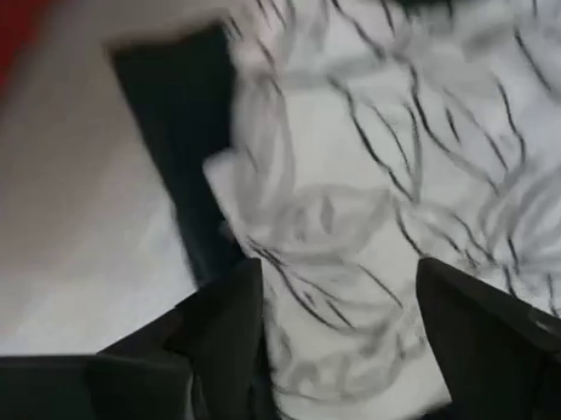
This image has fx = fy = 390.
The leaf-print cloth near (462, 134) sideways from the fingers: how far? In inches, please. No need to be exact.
4 right
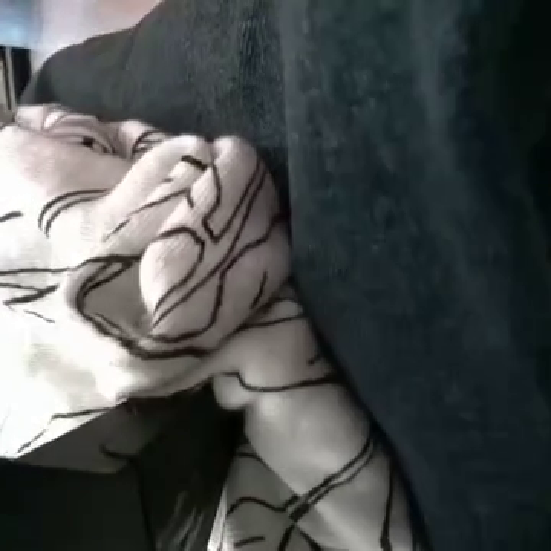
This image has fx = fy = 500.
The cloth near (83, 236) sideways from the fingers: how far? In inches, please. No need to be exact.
2 left
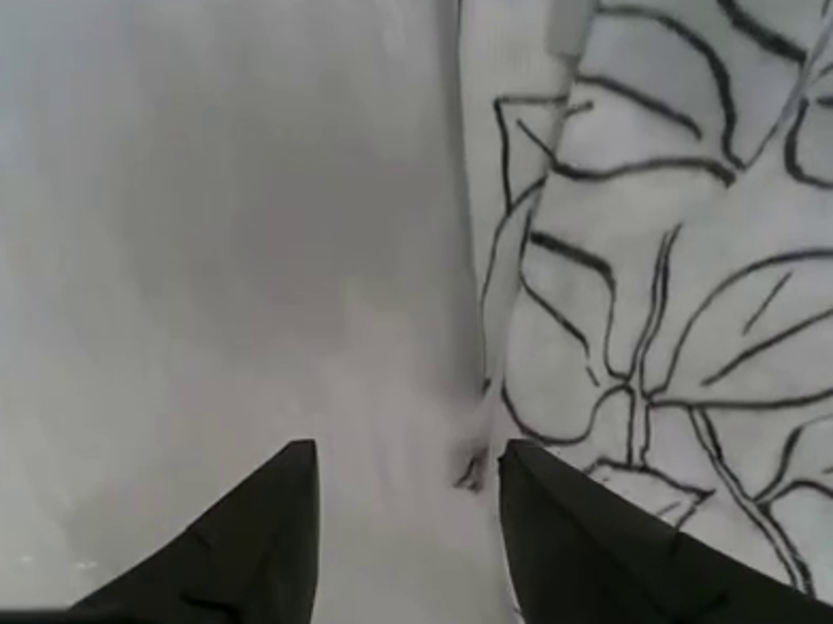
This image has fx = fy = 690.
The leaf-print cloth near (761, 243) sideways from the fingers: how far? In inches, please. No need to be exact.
2 right
